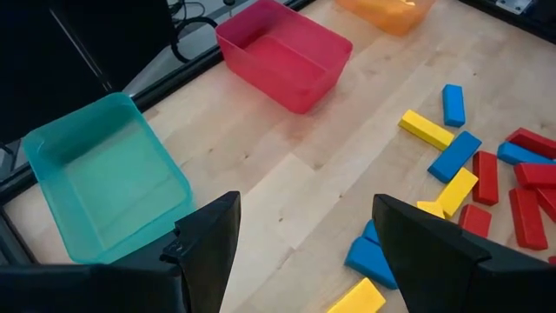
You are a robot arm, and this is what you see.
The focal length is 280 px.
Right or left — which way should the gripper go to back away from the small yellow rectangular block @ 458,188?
left

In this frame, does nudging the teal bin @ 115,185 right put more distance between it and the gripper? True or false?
false

